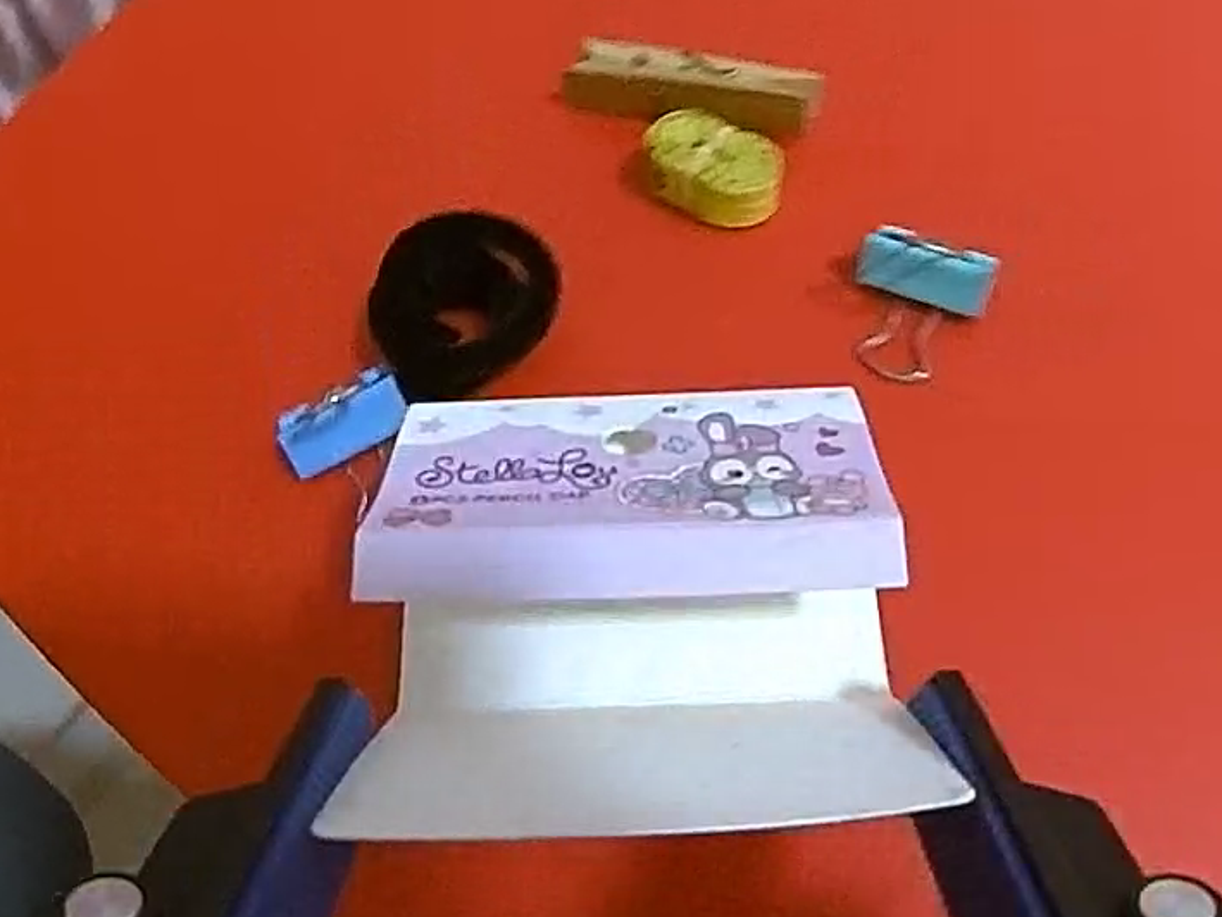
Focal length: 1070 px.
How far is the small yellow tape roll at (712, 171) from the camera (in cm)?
23.1
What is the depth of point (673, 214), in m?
0.230
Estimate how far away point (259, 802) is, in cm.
9.4
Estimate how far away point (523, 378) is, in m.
0.212
